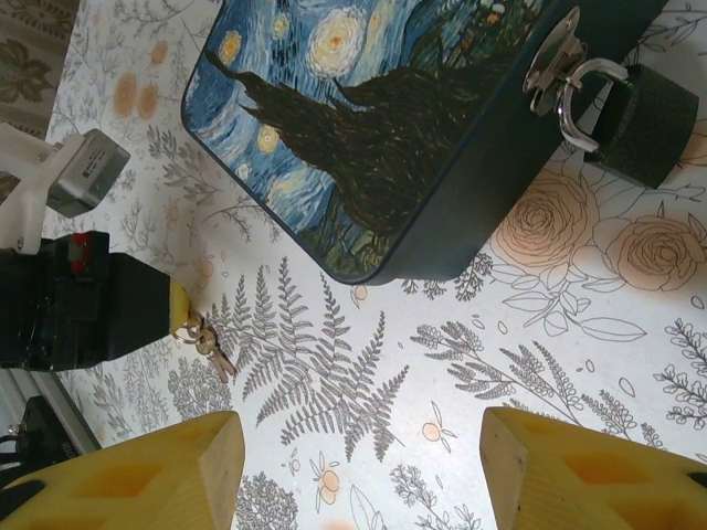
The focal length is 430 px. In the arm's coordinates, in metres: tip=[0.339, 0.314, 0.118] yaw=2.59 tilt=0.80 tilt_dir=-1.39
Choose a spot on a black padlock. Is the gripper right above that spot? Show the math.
Black padlock: pixel (639, 138)
Spot straight below the gripper: (501, 374)
Error right in the image ≈ 0.055 m
Error up in the image ≈ 0.078 m
Image right, in the arm's axes = (cos(yaw), sin(yaw)) = (cos(2.59), sin(2.59)) = (-0.852, 0.524)
Image up, in the arm's axes = (-sin(yaw), cos(yaw)) = (-0.524, -0.852)
Move = error right × image right + error up × image up = 0.055 × (-0.852, 0.524) + 0.078 × (-0.524, -0.852) = (-0.088, -0.038) m
Goal = tip + move = (0.339, 0.314) + (-0.088, -0.038) = (0.251, 0.276) m
Length of the move = √((-0.088)² + (-0.038)²) = 0.096 m
Lined up (within 0.02 m)? 0.096 ≥ 0.02, so no
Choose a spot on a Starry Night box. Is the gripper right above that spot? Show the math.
Starry Night box: pixel (373, 120)
Spot straight below the gripper: (501, 374)
Error right in the image ≈ -0.011 m
Error up in the image ≈ 0.083 m
Image right, in the arm's axes = (cos(yaw), sin(yaw)) = (cos(2.59), sin(2.59)) = (-0.852, 0.524)
Image up, in the arm's axes = (-sin(yaw), cos(yaw)) = (-0.524, -0.852)
Move = error right × image right + error up × image up = -0.011 × (-0.852, 0.524) + 0.083 × (-0.524, -0.852) = (-0.034, -0.076) m
Goal = tip + move = (0.339, 0.314) + (-0.034, -0.076) = (0.305, 0.238) m
Length of the move = √((-0.034)² + (-0.076)²) = 0.083 m
Lined up (within 0.02 m)? 0.083 ≥ 0.02, so no
